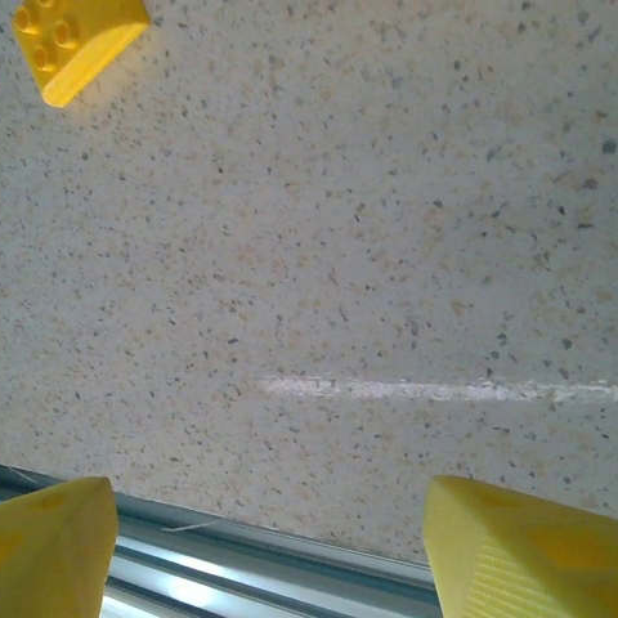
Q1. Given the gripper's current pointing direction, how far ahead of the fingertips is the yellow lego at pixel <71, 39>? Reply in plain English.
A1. The forward offset of the yellow lego at pixel <71, 39> from the gripper's fingertips along the gripper's pointing direction is 14.7 cm.

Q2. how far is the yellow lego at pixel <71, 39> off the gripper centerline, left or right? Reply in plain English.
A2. Laterally, the yellow lego at pixel <71, 39> lies away from the gripper tips by 7.4 cm to the left.

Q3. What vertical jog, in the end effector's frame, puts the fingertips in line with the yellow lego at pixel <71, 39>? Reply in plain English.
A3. The TCP, moving up or down in the tool frame to center on the yellow lego at pixel <71, 39>, needs to go 8.2 cm up.

